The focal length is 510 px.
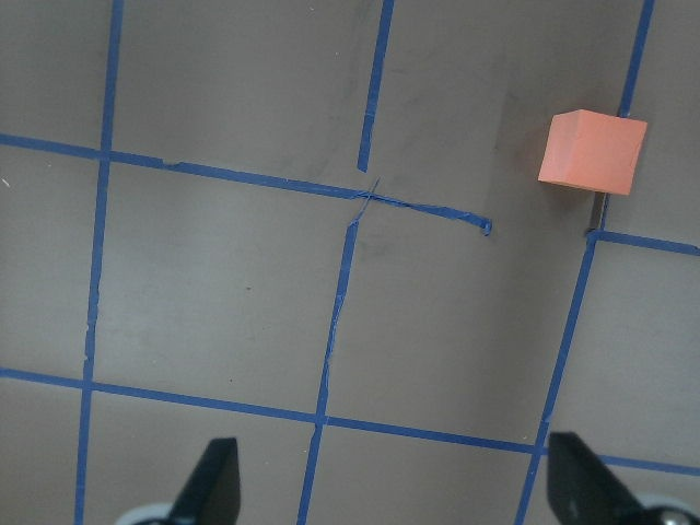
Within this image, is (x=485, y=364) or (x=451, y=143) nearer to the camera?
(x=451, y=143)

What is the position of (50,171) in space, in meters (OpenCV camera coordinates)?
(-0.286, -0.089, 0.482)

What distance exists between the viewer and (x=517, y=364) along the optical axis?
20.75 inches

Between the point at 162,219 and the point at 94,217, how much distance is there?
0.07 m

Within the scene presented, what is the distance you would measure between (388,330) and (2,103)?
0.43 metres

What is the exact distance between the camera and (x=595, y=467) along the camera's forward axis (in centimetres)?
12.2

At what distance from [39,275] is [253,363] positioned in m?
0.23

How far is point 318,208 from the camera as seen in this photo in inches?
19.39

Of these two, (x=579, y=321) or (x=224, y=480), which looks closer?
(x=224, y=480)

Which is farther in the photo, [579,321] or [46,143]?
[579,321]

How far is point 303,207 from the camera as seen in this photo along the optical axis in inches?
19.37

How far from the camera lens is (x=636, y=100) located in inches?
18.82

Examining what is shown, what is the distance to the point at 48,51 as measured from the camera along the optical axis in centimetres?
46.1

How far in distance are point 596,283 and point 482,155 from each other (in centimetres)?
17.5

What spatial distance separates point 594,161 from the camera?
1.413ft

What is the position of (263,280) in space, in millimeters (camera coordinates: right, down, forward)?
(-88, 16, 506)

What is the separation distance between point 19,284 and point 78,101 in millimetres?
191

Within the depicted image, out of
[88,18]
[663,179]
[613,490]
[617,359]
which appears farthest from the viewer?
[617,359]

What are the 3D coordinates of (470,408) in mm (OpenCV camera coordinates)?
(126, 152, 536)

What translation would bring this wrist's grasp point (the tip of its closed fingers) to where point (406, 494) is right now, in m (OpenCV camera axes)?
(0.048, 0.194, 0.394)

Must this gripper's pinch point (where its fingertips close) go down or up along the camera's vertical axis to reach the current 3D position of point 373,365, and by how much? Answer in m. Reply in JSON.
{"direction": "down", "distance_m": 0.047}

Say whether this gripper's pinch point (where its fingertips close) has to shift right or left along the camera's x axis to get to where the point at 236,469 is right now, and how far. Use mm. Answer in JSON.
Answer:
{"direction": "left", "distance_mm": 45}

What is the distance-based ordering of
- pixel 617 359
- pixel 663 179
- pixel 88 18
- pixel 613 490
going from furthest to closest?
pixel 617 359
pixel 663 179
pixel 88 18
pixel 613 490

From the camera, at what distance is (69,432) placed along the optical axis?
1.755 feet

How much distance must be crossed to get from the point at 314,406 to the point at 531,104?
14.51 inches

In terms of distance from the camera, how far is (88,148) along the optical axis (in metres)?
0.48

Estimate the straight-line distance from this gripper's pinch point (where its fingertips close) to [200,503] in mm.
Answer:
67
